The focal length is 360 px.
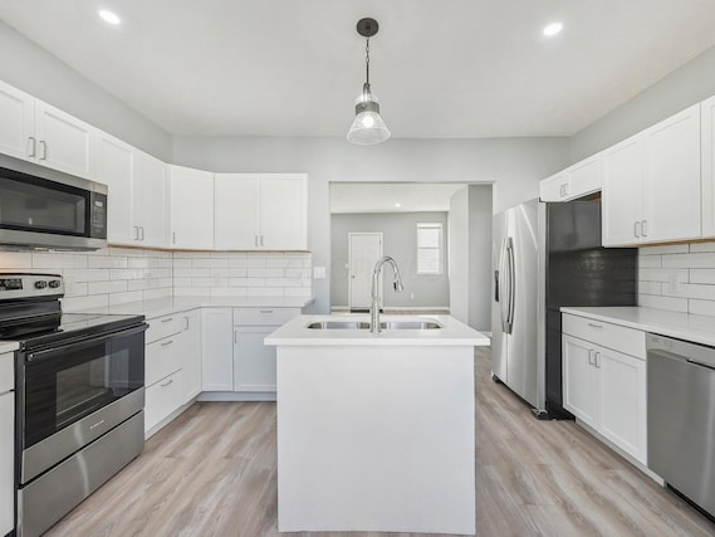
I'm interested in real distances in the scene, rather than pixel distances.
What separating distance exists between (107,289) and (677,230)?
392 centimetres

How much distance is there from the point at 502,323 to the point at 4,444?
3.42m

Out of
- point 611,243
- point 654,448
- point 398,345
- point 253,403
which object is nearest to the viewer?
point 398,345

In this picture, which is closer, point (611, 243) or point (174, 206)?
point (611, 243)

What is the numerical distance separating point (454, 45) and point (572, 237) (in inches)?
65.1

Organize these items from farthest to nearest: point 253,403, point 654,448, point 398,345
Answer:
point 253,403 → point 654,448 → point 398,345

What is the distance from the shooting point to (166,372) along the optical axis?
8.83 ft

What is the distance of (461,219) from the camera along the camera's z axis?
262 inches

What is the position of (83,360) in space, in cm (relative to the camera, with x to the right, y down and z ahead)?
(-138, 46, 187)

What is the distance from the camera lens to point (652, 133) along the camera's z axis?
2275mm

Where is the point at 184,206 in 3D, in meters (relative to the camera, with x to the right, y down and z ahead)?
(-1.59, -0.57, 3.38)

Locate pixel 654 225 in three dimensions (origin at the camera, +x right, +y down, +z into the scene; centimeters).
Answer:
(188, -27, 228)

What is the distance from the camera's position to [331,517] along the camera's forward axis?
5.36 feet

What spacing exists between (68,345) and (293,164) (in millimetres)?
2635

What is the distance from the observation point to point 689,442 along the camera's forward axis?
5.62ft

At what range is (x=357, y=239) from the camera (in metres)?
9.18

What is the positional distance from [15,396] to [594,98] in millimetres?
4115

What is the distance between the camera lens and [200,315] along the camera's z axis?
3.20 meters

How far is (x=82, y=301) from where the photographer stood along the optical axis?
2612 mm

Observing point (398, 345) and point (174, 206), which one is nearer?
point (398, 345)

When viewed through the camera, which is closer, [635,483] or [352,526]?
[352,526]

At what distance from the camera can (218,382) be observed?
10.5 ft

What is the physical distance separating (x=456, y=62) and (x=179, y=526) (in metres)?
3.04
